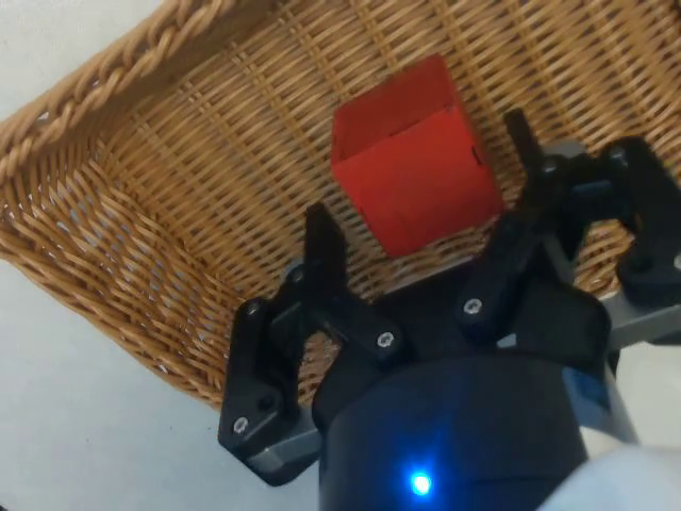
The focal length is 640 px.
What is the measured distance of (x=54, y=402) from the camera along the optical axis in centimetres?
43.0

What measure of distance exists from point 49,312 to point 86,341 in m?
0.028

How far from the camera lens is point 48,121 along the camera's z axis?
0.230 m

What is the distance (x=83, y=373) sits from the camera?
1.347 feet

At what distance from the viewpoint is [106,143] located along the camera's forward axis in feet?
0.958

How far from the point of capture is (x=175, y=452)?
0.459m

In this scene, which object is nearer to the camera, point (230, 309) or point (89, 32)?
point (89, 32)

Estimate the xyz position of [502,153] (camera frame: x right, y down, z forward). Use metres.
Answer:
(0.071, -0.050, 0.289)

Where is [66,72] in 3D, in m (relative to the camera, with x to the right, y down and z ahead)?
(-0.121, -0.085, 0.287)

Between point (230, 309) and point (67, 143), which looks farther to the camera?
point (230, 309)

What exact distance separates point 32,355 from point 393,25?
29.6 cm

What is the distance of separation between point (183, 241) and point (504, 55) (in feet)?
0.566

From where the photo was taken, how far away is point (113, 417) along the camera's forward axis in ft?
1.432

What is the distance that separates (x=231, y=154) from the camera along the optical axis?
0.292 metres

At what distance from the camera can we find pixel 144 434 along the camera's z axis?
0.447 metres

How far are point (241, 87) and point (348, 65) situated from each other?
1.82 inches

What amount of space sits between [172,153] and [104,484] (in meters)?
0.306

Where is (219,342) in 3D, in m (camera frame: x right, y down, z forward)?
(-0.063, 0.039, 0.333)

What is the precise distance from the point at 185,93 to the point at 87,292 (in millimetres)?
96

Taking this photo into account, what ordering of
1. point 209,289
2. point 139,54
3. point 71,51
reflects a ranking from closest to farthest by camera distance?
point 139,54 < point 71,51 < point 209,289

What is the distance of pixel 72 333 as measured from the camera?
1.275 ft

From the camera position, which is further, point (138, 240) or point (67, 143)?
point (138, 240)

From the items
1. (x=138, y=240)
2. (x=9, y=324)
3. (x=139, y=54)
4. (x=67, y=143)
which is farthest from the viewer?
(x=9, y=324)
